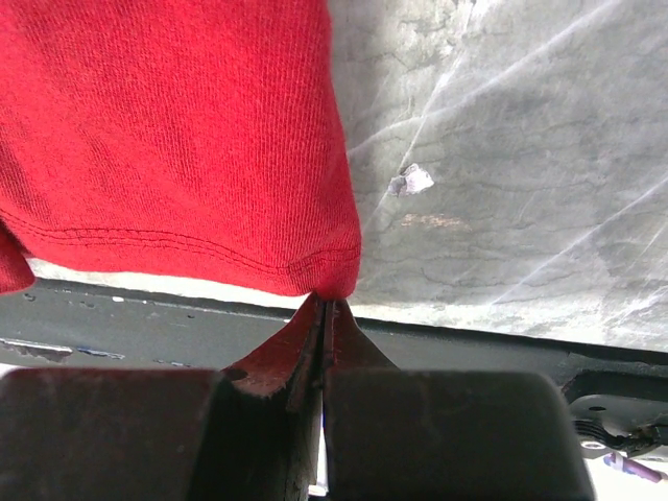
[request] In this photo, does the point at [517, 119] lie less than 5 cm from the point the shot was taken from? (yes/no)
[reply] no
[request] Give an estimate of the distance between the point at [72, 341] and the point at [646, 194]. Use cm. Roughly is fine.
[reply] Best guess: 27 cm.
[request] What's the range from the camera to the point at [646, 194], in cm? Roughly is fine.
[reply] It's about 9 cm away.
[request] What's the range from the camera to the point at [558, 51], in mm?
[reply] Somewhere near 71 mm.
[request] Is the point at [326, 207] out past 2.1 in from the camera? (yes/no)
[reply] yes
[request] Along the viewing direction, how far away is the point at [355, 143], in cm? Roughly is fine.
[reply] Depth: 9 cm.
